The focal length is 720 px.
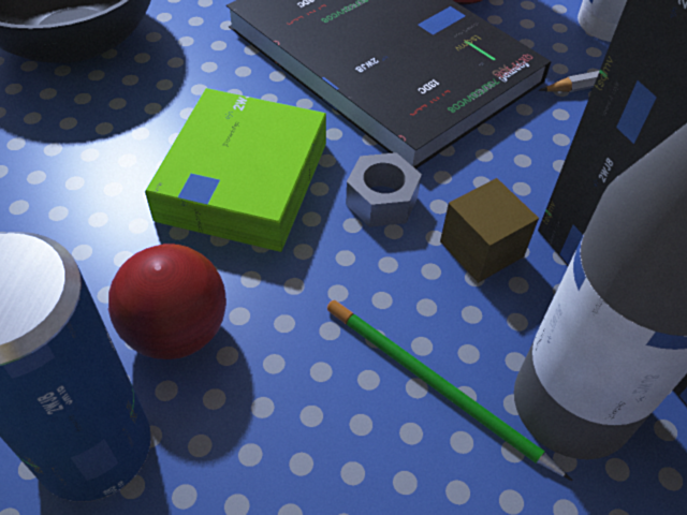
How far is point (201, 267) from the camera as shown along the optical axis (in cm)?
34.3

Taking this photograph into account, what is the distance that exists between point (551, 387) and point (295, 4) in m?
0.34

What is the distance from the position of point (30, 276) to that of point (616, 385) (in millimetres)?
220

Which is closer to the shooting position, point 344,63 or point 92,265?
point 92,265

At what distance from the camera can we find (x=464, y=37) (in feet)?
1.66

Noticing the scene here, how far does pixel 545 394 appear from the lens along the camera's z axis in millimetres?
322

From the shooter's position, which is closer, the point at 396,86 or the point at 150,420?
the point at 150,420

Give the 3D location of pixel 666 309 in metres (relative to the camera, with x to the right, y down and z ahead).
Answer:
(0.108, 0.017, 0.241)

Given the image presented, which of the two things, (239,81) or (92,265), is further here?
(239,81)

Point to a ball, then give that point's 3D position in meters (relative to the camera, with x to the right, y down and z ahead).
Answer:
[166,302], at (-0.080, 0.020, 0.328)

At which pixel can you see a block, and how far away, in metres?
(487, 229), 0.381 metres

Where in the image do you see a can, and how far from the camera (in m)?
(34, 361), 0.227 m

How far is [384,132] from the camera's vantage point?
17.93 inches

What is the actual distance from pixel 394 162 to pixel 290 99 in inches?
4.08

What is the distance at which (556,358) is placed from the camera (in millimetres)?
302

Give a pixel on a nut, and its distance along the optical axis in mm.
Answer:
[385, 176], 437 mm

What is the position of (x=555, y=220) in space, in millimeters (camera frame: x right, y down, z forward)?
(119, -21, 405)

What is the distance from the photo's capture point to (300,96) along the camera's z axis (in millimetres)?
492

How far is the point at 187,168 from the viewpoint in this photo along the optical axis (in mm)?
410

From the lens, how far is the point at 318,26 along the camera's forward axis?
50.8 centimetres

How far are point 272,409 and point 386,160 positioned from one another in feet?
0.54
